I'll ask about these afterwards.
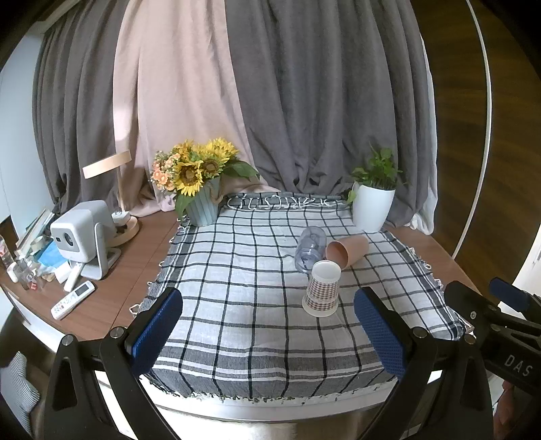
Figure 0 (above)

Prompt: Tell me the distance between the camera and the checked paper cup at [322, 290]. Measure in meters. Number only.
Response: 0.343

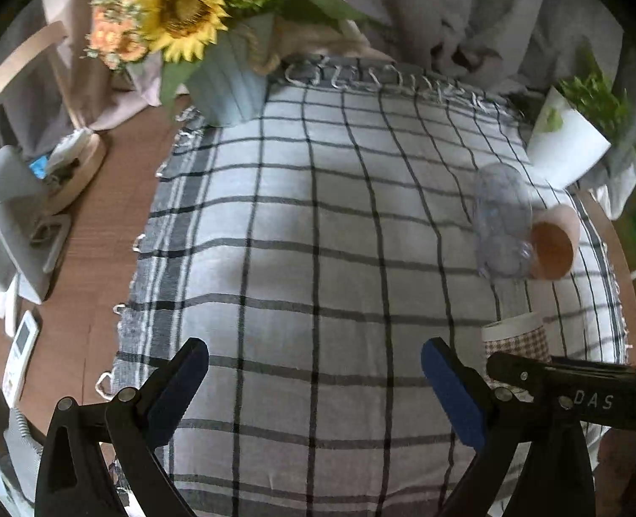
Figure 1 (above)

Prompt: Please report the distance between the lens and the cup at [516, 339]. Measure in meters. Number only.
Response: 0.128

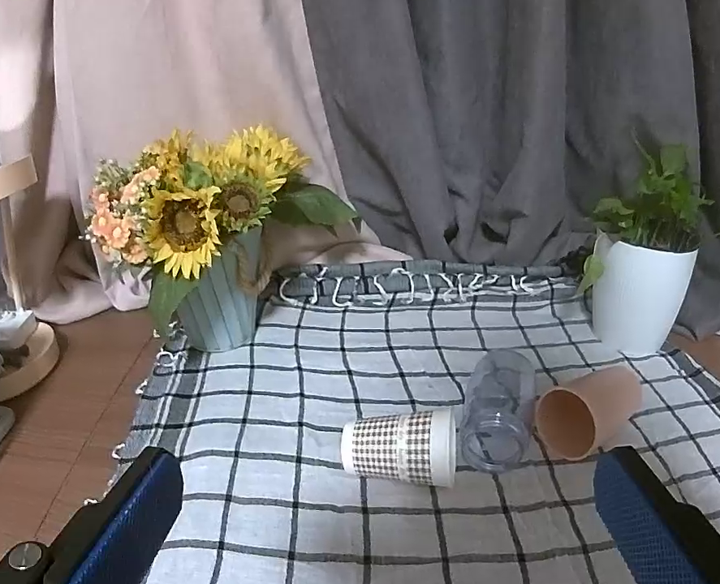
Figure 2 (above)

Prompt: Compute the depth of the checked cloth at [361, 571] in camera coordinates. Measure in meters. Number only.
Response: 0.340

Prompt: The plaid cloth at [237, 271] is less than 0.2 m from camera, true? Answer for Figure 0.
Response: no

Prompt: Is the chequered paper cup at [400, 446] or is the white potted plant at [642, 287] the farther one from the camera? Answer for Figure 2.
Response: white potted plant

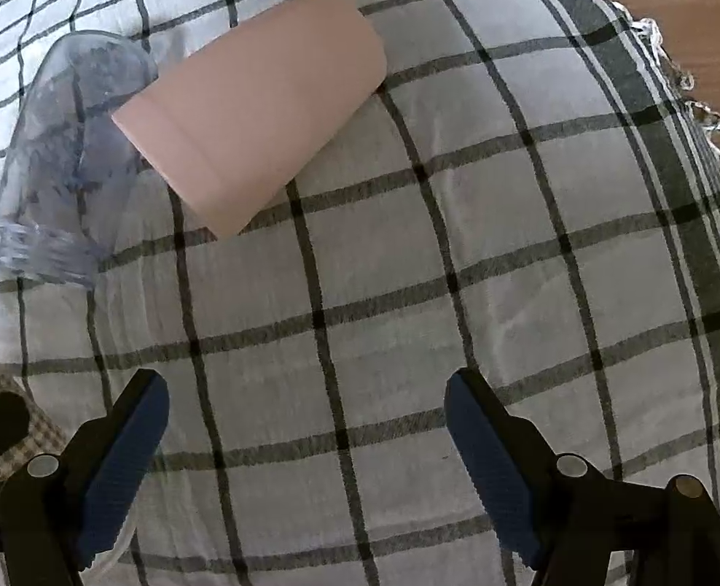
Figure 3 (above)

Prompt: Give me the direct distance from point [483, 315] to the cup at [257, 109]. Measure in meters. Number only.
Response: 0.125

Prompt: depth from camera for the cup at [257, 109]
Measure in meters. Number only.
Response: 0.152

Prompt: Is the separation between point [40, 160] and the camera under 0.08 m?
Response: no

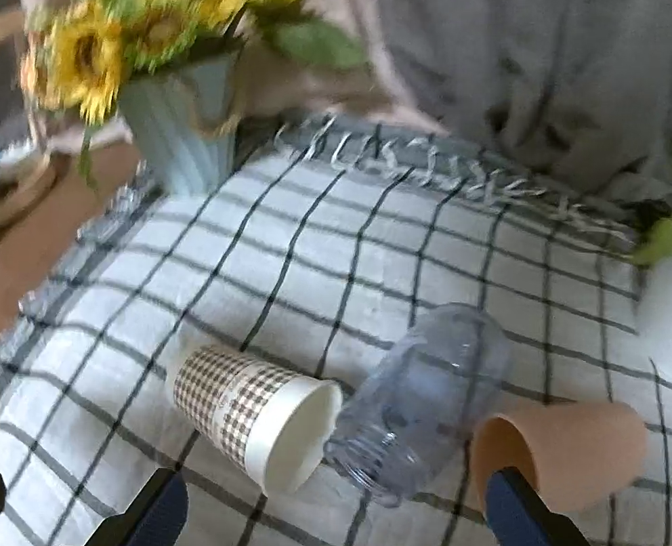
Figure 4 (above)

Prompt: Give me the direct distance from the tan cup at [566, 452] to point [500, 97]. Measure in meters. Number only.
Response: 0.367

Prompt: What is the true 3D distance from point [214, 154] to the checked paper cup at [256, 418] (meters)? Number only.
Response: 0.337

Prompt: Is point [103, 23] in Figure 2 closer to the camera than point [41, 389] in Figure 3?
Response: no

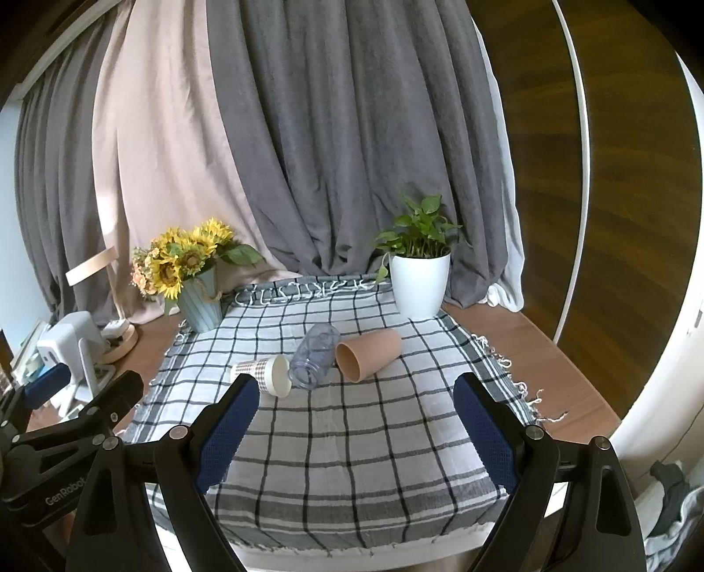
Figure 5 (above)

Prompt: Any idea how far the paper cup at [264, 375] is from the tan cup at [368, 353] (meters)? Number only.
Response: 0.175

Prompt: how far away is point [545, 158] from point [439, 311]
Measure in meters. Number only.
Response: 0.450

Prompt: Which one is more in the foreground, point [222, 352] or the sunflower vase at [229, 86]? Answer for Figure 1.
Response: point [222, 352]

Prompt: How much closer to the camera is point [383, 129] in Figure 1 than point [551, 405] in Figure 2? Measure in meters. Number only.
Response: 0.130

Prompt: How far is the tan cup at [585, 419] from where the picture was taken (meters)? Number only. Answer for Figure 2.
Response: 0.446

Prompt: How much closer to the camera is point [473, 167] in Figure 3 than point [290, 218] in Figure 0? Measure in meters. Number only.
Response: 0.518

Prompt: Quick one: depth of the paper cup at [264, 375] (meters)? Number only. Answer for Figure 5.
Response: 0.408

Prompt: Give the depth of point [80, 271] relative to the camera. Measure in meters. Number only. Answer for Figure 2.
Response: 0.777

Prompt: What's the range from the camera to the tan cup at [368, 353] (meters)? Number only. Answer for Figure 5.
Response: 0.443

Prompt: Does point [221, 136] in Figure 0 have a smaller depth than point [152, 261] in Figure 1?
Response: no

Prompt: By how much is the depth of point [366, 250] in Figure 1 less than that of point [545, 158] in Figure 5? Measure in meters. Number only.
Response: 0.173

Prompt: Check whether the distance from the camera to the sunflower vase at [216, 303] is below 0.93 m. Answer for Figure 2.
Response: yes

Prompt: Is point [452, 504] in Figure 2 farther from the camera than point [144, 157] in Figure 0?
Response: no

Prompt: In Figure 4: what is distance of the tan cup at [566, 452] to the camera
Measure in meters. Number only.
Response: 0.179

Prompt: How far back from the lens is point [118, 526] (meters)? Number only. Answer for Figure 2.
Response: 0.076

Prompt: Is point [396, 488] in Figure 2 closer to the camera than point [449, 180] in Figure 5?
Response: yes

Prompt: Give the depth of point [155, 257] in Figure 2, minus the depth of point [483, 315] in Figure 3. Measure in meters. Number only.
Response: 0.301

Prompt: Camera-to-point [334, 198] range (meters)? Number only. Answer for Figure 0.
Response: 0.779

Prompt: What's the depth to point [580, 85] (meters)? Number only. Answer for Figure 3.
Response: 0.202

